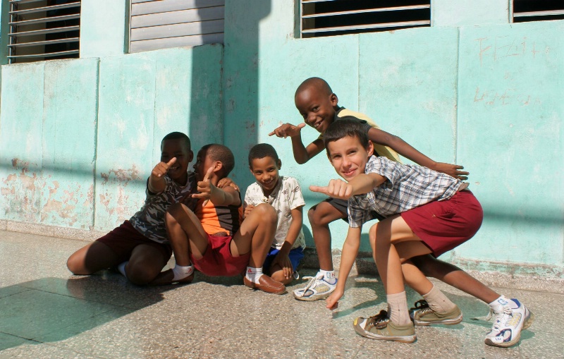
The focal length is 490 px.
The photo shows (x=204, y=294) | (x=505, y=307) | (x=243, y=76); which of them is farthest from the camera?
(x=243, y=76)

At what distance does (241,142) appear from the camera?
4082 millimetres

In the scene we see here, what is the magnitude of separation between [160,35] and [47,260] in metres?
2.30

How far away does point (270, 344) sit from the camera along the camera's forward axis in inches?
85.8

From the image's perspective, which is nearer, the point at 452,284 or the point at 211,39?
the point at 452,284

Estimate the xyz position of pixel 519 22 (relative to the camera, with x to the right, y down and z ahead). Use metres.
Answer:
(1.76, -1.16, 3.62)

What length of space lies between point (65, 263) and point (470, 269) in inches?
118

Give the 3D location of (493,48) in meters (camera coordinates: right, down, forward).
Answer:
(1.45, -0.90, 3.35)

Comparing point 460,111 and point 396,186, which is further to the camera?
point 460,111

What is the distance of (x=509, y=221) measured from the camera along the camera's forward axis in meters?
3.31

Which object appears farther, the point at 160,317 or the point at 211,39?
the point at 211,39

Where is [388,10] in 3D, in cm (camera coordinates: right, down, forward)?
(84, -133, 386)

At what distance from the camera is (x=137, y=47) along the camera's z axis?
4797 mm

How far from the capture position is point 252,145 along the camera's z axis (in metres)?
4.04

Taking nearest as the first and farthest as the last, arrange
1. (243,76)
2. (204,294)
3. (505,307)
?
(505,307) → (204,294) → (243,76)

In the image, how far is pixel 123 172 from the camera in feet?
15.1

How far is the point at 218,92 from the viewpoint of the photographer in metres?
4.19

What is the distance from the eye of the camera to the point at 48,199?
16.4 ft

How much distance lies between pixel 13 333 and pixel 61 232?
2.78 metres

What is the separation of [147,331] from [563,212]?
267 centimetres

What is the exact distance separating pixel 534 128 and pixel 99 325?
2.90 meters

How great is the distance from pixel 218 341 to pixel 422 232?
1.06 metres

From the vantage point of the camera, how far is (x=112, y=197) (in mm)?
4676
